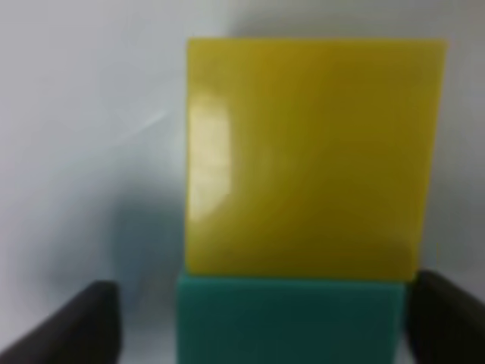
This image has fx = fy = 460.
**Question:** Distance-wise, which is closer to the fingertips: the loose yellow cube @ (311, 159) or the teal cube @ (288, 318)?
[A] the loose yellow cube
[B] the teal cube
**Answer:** B

